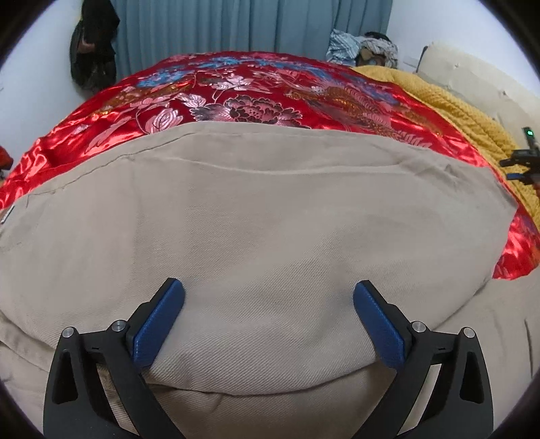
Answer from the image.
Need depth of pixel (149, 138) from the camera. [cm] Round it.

Approx. 17cm

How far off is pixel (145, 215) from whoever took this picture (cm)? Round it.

Approx. 12cm

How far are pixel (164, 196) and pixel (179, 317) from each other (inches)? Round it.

Approx. 3in

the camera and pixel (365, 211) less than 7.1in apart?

Yes

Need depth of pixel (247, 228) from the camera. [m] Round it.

Approx. 0.12m

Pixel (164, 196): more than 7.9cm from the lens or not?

Yes

